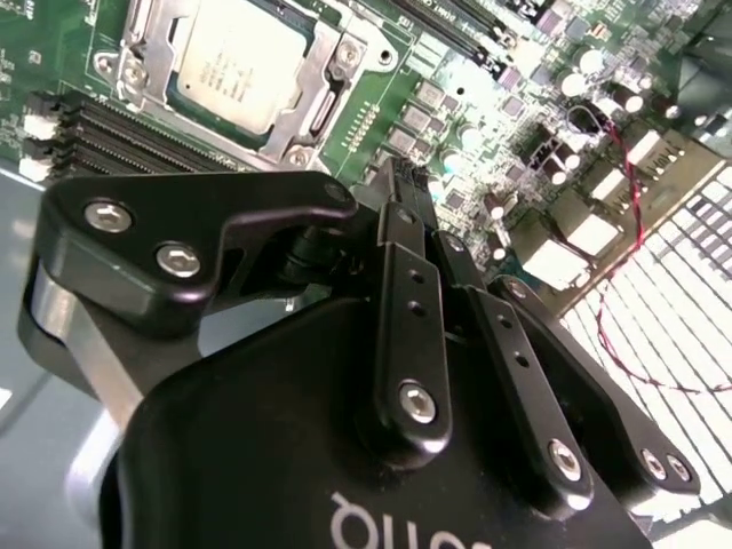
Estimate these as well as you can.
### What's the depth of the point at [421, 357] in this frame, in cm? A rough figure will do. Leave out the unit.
8

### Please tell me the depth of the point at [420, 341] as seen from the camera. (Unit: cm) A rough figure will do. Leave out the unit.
8

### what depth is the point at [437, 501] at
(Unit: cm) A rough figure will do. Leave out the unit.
6

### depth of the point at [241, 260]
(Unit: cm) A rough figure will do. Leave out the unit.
10

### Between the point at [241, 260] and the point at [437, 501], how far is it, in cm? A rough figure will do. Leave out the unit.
6

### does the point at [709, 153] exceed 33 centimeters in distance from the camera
no

